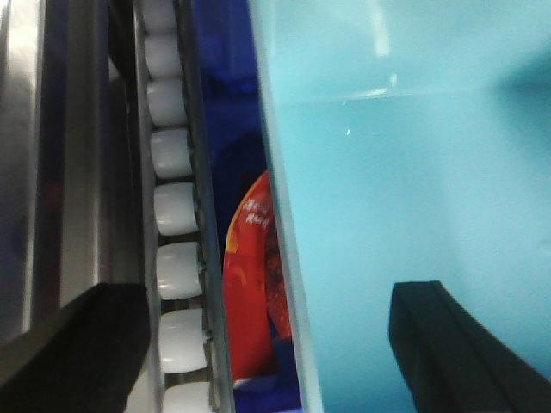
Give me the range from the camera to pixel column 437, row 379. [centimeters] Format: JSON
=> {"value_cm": 8.0}
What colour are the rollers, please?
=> White
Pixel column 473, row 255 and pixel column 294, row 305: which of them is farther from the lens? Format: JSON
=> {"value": "pixel column 473, row 255"}
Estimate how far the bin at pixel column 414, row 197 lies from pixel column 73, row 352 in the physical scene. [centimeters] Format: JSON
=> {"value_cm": 21.1}
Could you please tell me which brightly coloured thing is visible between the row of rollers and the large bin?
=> A red object
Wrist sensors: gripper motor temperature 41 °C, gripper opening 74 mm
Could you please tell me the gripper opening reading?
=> 74 mm
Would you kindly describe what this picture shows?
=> A close view between two black gripper fingers shows a light blue bin on the right, a track of white rollers and metal rails on the left, and a red object against dark blue in the gap.
